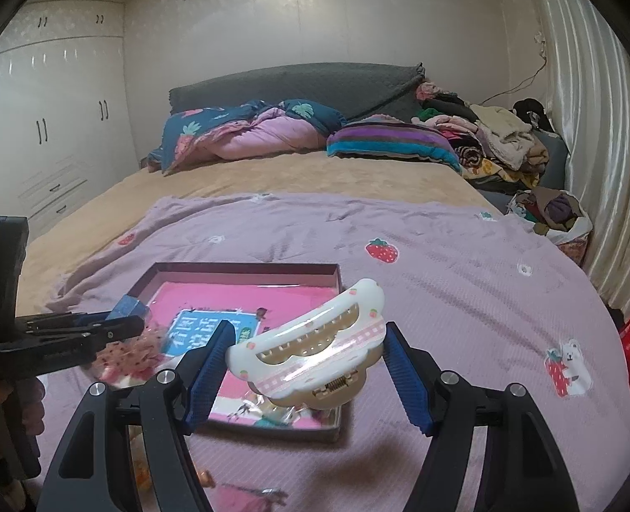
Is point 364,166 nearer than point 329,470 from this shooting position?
No

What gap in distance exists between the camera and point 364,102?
1.654 meters

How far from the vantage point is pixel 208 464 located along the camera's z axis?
6.12 inches

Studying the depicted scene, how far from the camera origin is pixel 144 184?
1.071 metres

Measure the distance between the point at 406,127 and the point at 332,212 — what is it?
0.794m

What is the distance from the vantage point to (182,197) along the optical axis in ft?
2.583

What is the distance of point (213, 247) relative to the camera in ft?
1.491

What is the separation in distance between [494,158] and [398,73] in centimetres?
98.6

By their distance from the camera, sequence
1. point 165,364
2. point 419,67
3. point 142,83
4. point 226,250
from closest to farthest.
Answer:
point 165,364
point 226,250
point 419,67
point 142,83

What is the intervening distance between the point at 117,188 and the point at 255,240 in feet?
4.128

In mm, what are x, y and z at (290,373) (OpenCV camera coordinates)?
(-9, 45, 90)

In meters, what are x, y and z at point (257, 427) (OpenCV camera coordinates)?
(-0.044, 0.133, 0.163)

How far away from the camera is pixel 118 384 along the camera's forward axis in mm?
206

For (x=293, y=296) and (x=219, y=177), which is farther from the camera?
(x=219, y=177)

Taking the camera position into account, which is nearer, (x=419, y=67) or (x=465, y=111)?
(x=465, y=111)

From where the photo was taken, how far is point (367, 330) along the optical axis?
0.100 metres

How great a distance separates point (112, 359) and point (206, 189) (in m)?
0.729

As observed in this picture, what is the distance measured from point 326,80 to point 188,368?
6.861 ft

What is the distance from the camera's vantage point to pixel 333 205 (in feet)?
1.942

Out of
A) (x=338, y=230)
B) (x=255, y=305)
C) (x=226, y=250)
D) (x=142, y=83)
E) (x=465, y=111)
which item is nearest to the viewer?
(x=255, y=305)

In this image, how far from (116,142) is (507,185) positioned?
3.426m

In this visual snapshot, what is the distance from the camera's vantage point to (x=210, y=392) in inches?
2.99

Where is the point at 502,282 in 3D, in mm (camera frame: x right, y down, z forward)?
(300, 41, 327)
